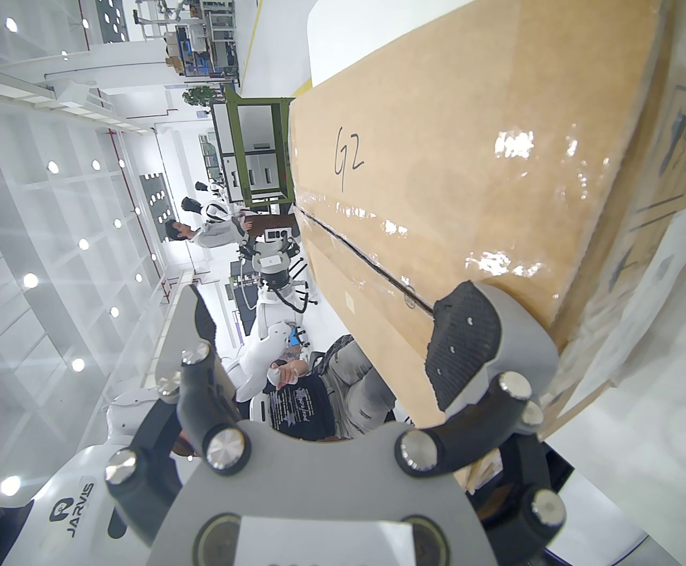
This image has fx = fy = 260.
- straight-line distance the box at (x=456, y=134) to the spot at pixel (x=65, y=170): 7.079 metres
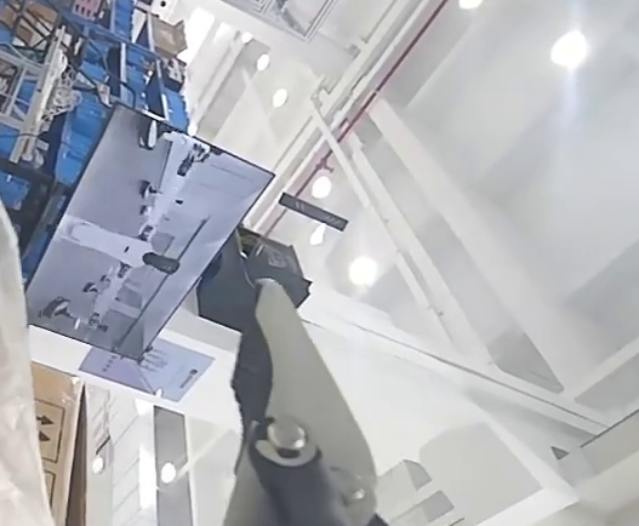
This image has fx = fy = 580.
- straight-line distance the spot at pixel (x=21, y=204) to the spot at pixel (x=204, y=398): 2.237 metres
